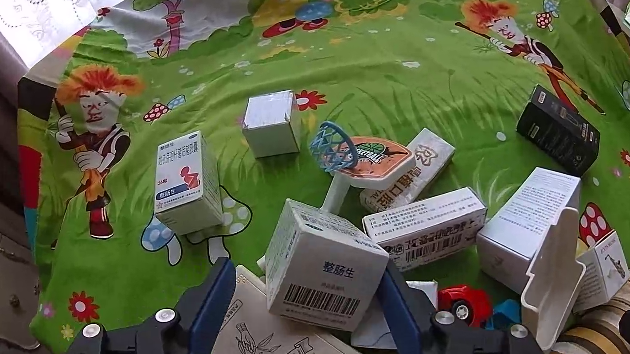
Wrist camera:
Operator: Which sits closer to the camera, the barcode or the small plain white box at pixel <271, 123>, in this frame?
Robot: Should be the barcode.
Operator: Is the green cartoon cloth or the white medicine box at pixel <187, 181> the nearer one?
Robot: It looks like the white medicine box is nearer.
Operator: Does the small plain white box at pixel <271, 123> measure wider than 0.7 in across?
Robot: yep
